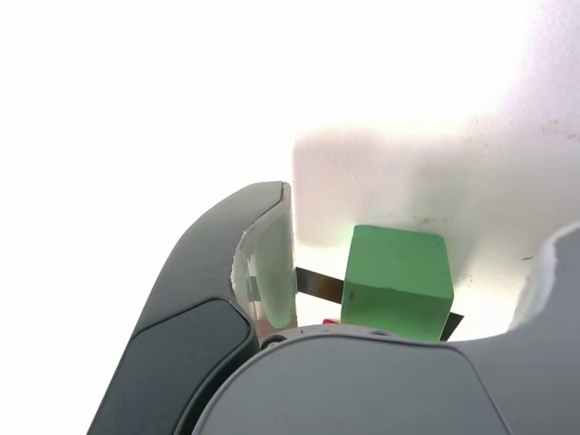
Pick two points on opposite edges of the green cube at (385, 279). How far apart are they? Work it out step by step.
Real span ≈ 4.0 cm
Endpoints: (345, 273), (453, 291)
Span in pixels = √((453 - 345)² + (291 - 273)²) = 109 px
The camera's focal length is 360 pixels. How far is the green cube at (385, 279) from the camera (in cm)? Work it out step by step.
Distance from the camera = focal length × real span / span in pixels = 360 × 4.0 / 109 = 13.2 cm
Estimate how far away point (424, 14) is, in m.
0.115
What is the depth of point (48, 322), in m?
0.299
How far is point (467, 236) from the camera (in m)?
0.155
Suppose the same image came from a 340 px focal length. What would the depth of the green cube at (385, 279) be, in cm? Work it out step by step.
Distance from the camera = focal length × real span / span in pixels = 340 × 4.0 / 109 = 12.5 cm
